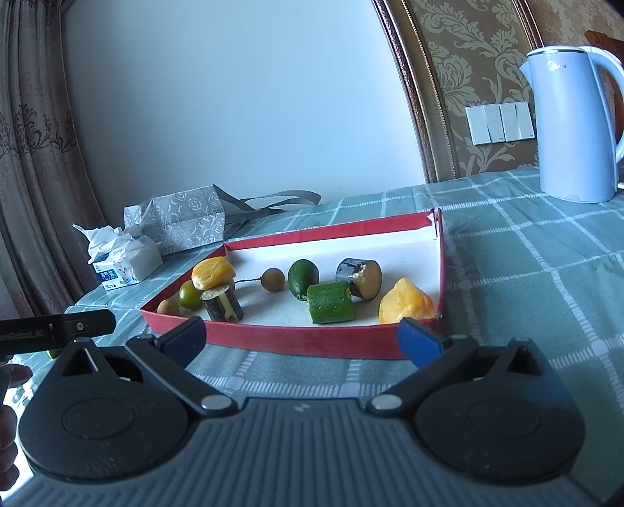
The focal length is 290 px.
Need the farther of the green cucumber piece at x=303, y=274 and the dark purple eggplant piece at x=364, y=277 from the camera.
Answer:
green cucumber piece
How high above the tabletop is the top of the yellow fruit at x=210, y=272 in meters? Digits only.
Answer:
0.059
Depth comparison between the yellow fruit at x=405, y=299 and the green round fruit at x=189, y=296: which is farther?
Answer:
green round fruit
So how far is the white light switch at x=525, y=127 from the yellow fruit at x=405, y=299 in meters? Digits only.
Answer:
0.615
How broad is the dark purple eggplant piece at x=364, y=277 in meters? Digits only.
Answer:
0.041
